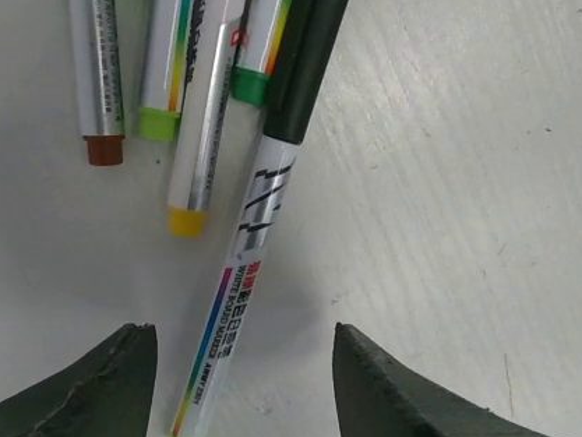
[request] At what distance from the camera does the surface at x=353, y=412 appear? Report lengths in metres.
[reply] It's 0.118 m away.
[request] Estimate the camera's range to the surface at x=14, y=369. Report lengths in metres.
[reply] The surface at x=14, y=369 sits about 0.152 m away.
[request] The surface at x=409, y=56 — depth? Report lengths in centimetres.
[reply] Somewhere near 14.8 cm.
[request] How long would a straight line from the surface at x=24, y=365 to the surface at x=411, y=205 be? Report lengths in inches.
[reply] About 4.8 in, straight-line.
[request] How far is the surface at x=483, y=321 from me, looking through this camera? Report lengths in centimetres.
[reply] I'd say 17.0 cm.
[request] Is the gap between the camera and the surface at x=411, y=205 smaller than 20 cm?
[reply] yep
